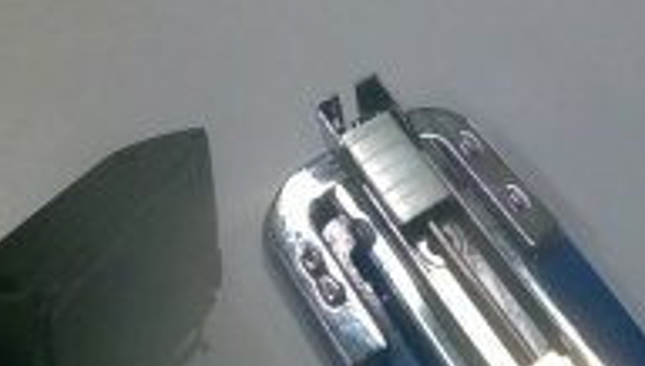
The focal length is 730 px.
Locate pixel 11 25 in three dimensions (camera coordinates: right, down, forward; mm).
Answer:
(-89, -47, 232)

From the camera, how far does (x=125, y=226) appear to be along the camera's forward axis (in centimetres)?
7.6

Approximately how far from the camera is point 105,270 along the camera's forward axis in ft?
0.237

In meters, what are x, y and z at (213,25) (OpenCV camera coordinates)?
(-0.031, -0.046, 0.220)

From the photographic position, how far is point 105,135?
20.5 cm

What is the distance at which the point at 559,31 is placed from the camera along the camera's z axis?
198 mm

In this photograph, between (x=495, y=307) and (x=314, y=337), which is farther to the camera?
(x=314, y=337)

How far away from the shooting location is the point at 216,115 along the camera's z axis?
20.2 cm

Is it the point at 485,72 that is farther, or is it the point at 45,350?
the point at 485,72

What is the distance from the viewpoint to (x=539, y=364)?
12.5 cm

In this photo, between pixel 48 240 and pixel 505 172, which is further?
pixel 505 172

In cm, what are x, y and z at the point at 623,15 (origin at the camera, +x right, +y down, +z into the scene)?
(8.7, -4.8, 19.7)

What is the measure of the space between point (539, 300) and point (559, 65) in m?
0.086

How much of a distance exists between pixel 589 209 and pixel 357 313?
0.063 m

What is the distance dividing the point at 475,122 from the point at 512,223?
42mm

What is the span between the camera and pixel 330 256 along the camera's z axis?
0.516 feet

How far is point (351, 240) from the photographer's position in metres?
0.155

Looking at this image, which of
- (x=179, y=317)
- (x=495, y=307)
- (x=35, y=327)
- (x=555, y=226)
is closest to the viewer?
(x=35, y=327)

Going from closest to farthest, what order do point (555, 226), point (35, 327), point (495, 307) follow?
point (35, 327) < point (495, 307) < point (555, 226)

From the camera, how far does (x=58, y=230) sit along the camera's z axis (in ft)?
0.248

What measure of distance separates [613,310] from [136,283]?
0.340ft

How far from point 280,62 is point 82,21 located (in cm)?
6.3

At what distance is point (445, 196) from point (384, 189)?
12mm
